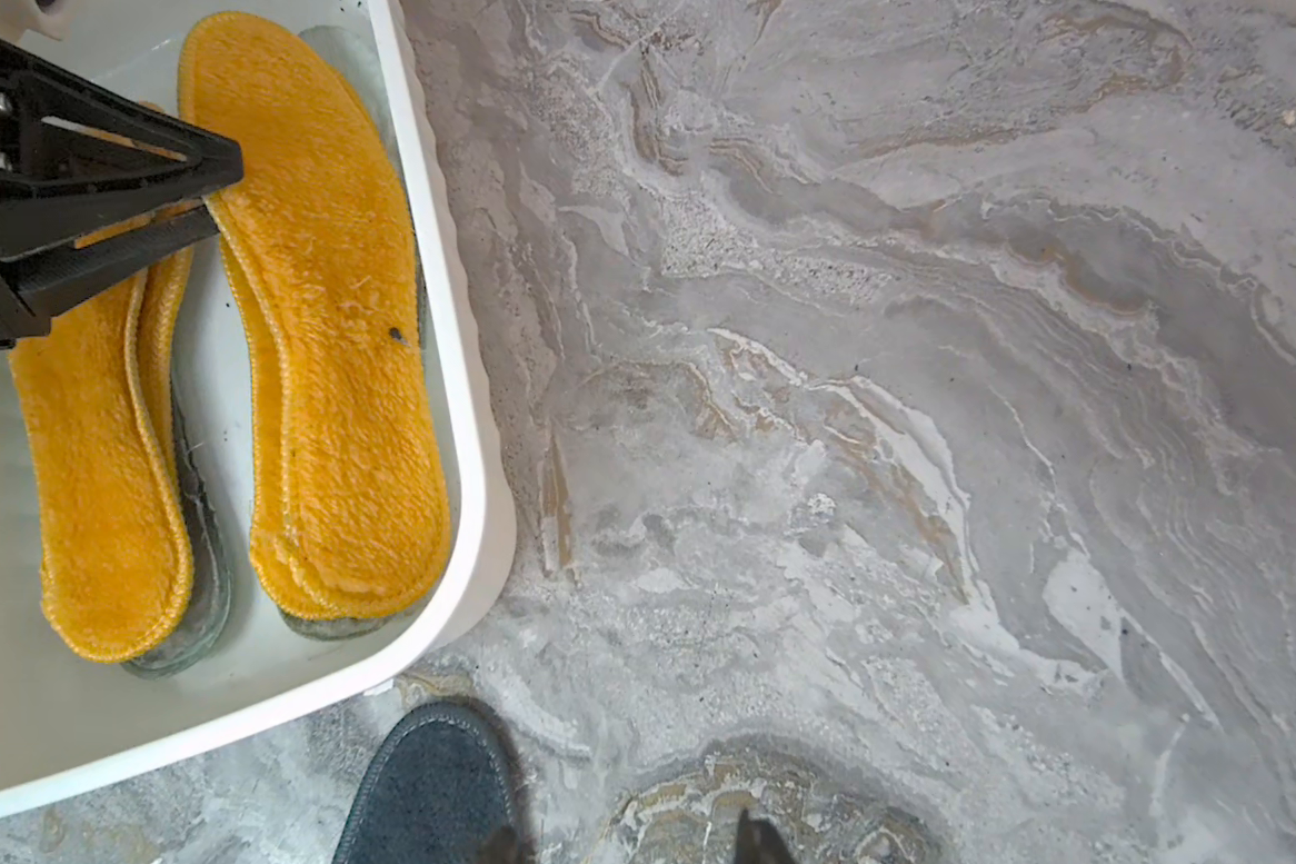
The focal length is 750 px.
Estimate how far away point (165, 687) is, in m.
0.295
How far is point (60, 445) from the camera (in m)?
0.300
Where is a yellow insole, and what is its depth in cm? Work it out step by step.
Position in the image: (351, 509)
Edges: (272, 23), (367, 617)
Apparent size = √((367 - 272)² + (617 - 23)²) = 602 px
Real size ≈ 22.5 cm
Distance = focal length · real size / apparent size = 750 · 22.5 / 602 = 28.0 cm
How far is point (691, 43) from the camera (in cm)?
32.6
